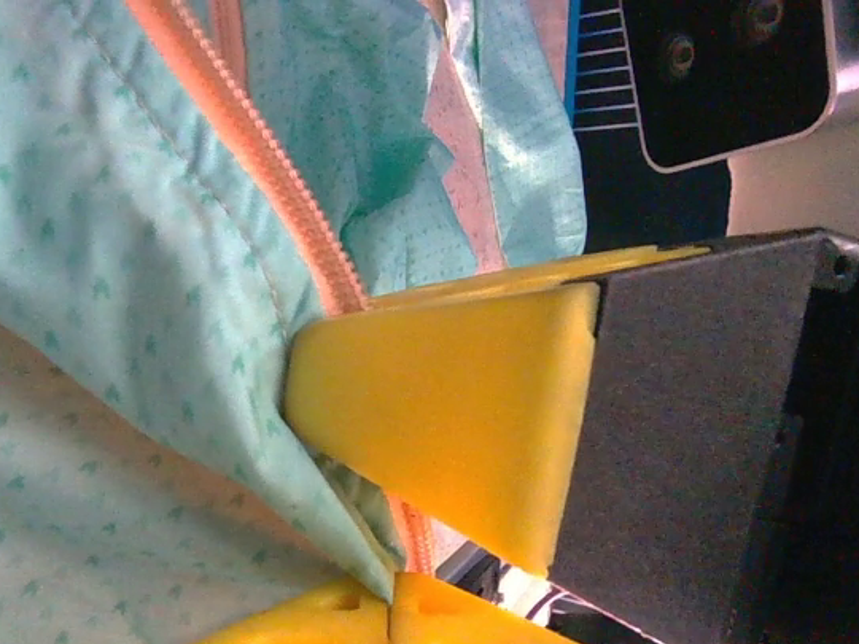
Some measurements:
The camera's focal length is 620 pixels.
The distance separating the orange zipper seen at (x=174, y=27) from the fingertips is 0.086 metres.
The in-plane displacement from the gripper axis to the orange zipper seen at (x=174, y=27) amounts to 0.028 metres to the left and 0.077 metres up.
